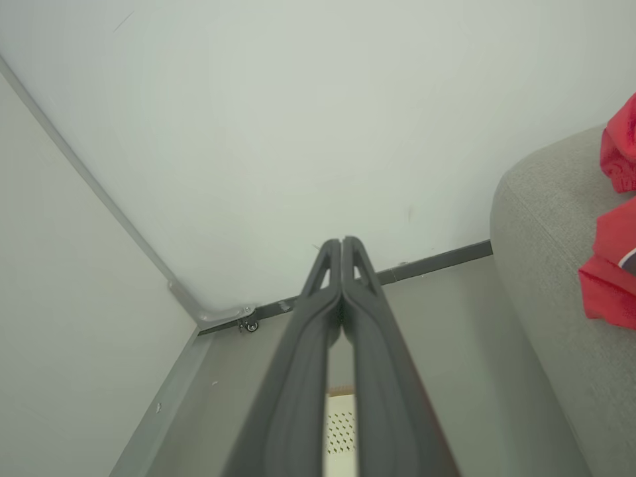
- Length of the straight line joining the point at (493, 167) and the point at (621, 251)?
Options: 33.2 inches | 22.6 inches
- 22.6 inches
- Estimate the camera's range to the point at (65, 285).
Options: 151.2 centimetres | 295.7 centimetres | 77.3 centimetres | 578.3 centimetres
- 77.3 centimetres
